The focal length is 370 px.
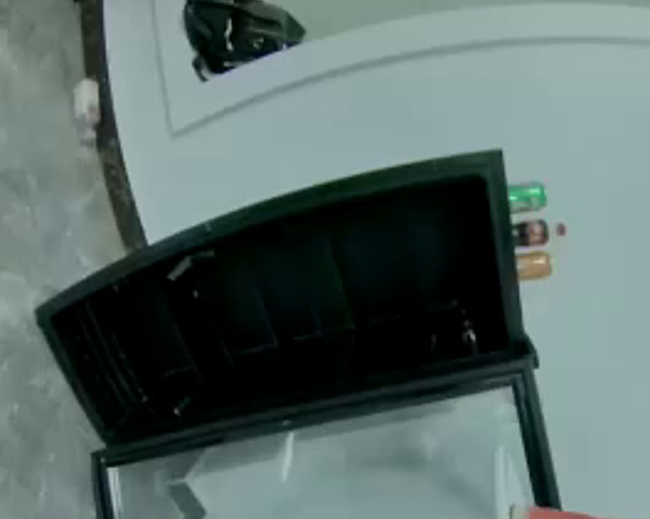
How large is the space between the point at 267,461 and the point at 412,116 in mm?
955

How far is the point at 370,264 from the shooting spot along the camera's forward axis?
957 mm

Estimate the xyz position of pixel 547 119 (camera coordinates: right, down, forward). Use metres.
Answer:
(0.498, -0.386, 0.843)

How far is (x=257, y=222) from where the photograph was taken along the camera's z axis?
2.316 ft

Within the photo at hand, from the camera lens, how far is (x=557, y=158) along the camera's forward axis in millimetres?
829

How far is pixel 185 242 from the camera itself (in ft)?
2.46

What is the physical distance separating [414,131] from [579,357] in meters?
0.74

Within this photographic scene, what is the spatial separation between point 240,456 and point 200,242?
0.60 metres

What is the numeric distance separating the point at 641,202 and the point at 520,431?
0.70 m

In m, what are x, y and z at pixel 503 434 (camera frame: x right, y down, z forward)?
(0.320, 0.325, 0.598)

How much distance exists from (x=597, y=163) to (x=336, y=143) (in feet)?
2.12

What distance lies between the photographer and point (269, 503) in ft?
3.07

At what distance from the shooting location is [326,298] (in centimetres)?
100.1

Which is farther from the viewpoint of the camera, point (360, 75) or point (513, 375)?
point (360, 75)

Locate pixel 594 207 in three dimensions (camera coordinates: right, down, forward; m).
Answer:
(0.631, -0.177, 0.793)

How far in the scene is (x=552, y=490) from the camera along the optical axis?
463mm

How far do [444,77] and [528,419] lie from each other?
83.7cm

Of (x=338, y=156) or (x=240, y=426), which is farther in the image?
(x=338, y=156)

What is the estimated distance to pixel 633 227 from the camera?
0.76 meters

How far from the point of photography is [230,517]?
95.0 cm

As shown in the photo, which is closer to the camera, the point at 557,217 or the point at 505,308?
the point at 505,308
